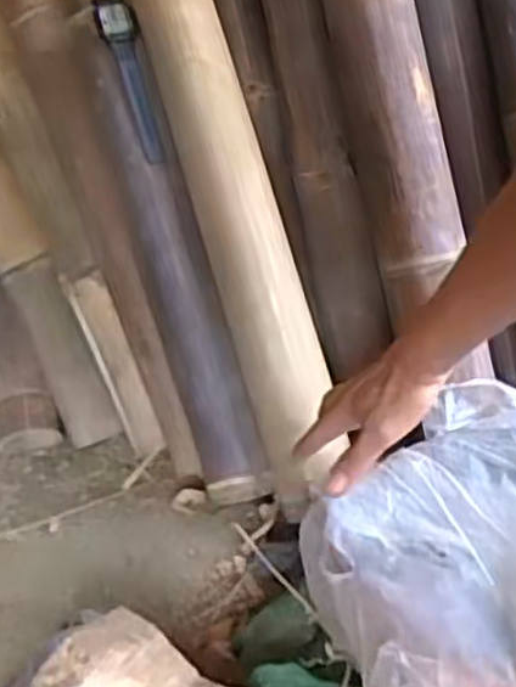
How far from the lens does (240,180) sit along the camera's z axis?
0.85 m

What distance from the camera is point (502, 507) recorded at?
0.61 meters

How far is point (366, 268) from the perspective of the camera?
83.3 centimetres

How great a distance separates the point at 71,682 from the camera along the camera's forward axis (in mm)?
586

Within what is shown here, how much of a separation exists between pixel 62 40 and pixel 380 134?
0.34 m

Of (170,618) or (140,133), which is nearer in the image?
(170,618)

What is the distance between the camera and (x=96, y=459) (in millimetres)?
1024

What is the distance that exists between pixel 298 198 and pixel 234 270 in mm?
98

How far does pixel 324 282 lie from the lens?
846 mm

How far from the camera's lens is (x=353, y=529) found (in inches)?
24.54

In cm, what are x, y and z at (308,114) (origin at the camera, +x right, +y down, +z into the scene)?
(5.1, -22.9, 85.6)

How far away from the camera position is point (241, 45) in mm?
875

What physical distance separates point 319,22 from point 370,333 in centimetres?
30.8

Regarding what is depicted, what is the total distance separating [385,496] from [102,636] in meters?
0.22

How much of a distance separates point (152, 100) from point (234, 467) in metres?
0.38

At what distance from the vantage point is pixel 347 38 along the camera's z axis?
82.8 cm

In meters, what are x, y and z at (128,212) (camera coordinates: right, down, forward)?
(-0.133, -0.137, 0.896)

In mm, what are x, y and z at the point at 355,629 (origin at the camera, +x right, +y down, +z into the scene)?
(63, 183, 564)

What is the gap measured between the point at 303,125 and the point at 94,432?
44.1 centimetres
